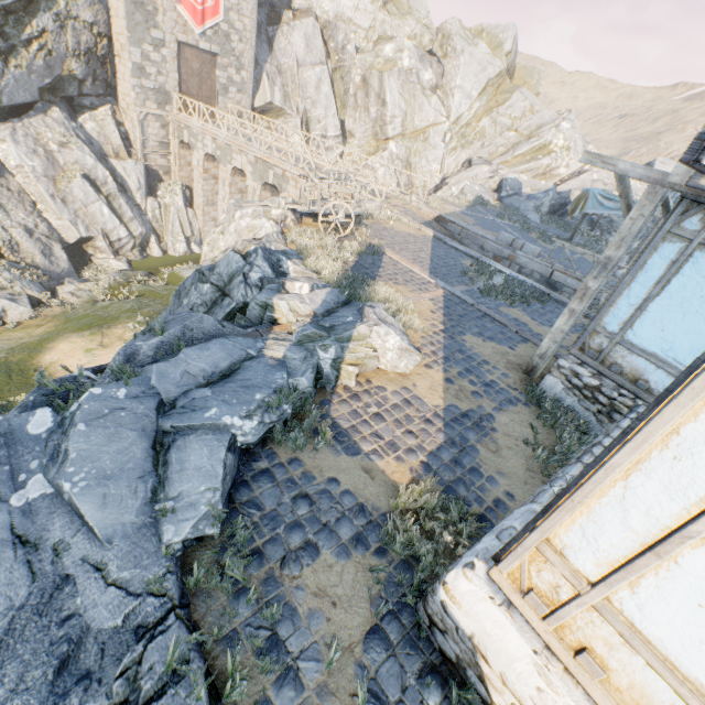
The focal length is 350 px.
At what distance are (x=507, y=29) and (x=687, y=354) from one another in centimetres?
4044

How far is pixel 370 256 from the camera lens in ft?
37.2

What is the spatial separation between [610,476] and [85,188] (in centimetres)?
2737

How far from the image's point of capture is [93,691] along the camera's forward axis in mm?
2436

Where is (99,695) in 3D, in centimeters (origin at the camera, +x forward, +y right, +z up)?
(243, -174, -237)

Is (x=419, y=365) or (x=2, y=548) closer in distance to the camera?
(x=2, y=548)

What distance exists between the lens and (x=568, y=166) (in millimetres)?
29203

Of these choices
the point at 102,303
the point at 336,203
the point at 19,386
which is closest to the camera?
the point at 336,203

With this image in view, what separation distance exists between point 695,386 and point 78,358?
60.7 feet

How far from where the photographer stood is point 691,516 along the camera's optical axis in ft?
6.08

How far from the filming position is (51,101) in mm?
19953

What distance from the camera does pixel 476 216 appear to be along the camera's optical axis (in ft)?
70.3

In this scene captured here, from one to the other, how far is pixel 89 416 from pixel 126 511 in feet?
3.97

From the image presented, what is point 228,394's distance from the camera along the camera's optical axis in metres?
4.71

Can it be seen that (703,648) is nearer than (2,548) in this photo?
Yes

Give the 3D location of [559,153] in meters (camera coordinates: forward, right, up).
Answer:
(29.38, 17.21, 16.57)

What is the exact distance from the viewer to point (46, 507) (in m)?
3.27

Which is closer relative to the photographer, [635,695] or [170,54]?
[635,695]

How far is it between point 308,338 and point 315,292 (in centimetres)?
204

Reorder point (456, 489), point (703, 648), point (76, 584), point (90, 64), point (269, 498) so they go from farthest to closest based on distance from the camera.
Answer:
point (90, 64) → point (456, 489) → point (269, 498) → point (76, 584) → point (703, 648)

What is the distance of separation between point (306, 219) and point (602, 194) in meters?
15.0

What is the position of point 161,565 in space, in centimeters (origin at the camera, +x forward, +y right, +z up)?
(317, -172, -191)

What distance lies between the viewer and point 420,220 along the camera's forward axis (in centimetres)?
1795
